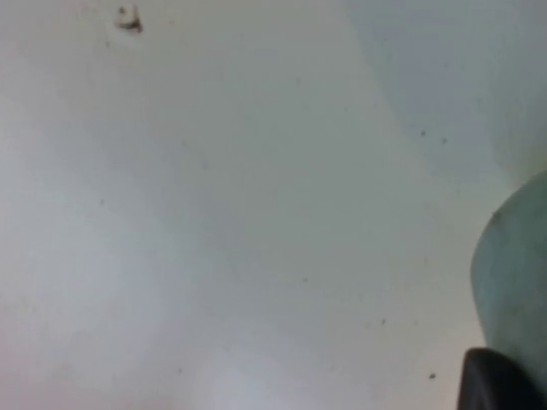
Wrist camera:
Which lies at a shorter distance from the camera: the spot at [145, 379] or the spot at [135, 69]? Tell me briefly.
The spot at [135, 69], it seems.

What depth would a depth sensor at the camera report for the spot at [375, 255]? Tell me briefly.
Approximately 0.187 m.

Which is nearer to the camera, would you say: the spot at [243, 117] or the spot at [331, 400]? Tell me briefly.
The spot at [243, 117], by the look of it.

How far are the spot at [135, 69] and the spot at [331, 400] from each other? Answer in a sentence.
I get 0.130 m.

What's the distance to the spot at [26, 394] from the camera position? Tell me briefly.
About 0.224 m.

